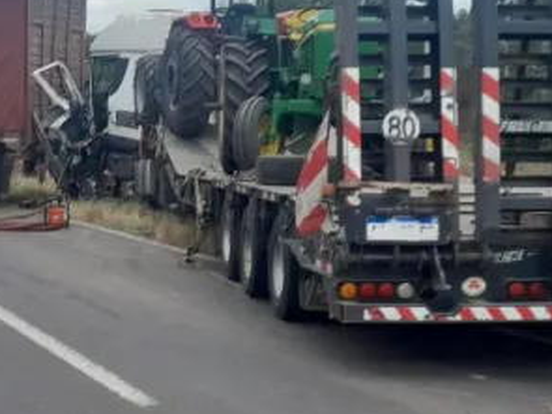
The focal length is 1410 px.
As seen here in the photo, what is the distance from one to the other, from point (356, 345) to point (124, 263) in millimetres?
5550

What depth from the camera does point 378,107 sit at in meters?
9.30

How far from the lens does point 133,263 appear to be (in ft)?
50.4

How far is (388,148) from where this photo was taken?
906 cm

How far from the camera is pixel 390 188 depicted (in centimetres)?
886

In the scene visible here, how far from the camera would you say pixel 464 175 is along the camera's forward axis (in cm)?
1051

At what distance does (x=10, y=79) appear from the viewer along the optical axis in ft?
77.4

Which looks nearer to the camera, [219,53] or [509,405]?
[509,405]

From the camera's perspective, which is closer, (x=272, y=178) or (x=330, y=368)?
(x=330, y=368)

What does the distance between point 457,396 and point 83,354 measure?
8.74 feet

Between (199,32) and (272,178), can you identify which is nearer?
(272,178)

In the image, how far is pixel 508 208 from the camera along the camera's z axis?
9.07 m

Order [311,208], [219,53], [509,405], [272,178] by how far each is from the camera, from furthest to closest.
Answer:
[219,53], [272,178], [311,208], [509,405]

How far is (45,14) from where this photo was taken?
24323mm

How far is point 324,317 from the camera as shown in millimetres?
11581

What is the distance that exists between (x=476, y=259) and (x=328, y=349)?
1.56 m

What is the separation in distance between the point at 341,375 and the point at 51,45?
1660 cm

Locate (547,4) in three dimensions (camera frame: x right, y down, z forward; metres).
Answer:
(1.79, -1.34, 9.54)

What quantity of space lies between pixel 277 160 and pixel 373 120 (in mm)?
2560

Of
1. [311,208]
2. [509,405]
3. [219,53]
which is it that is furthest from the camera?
[219,53]

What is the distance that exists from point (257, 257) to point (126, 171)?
1103cm

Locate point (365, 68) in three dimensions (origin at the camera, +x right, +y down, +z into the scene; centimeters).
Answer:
(58, -91, 932)

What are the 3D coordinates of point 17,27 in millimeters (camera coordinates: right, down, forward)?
(-4335, -3023, 23450)
